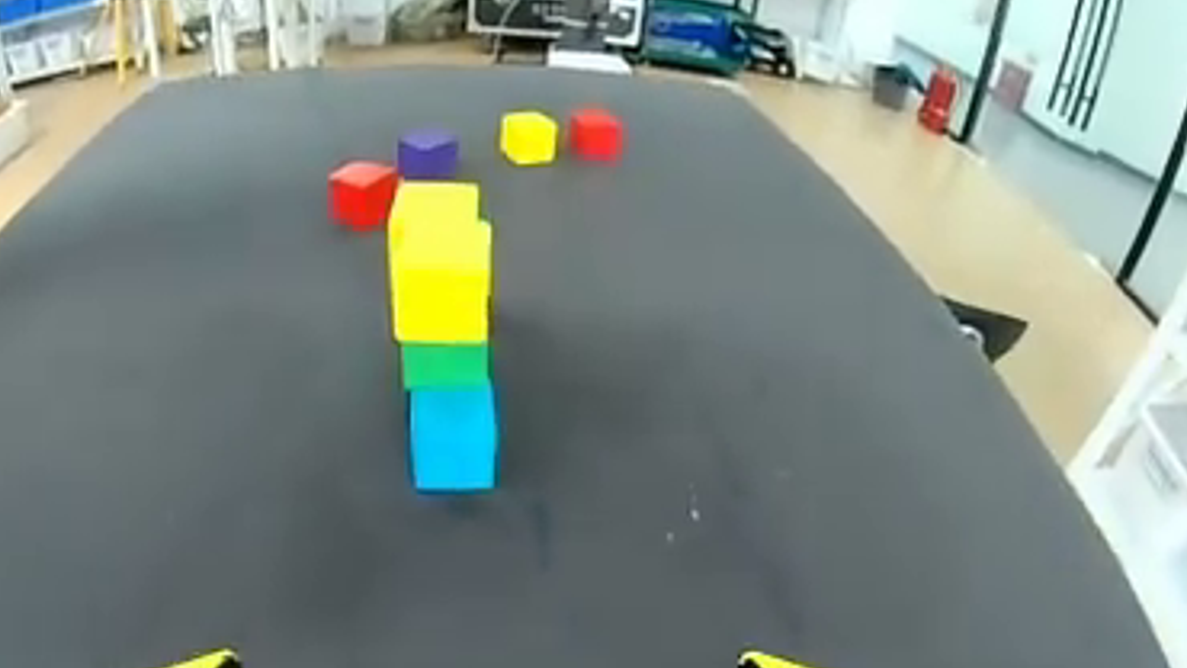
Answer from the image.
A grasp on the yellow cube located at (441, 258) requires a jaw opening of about 3 centimeters.
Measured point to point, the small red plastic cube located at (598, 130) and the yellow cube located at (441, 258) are 33 centimeters apart.
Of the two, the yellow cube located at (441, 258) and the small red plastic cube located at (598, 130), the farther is the small red plastic cube.
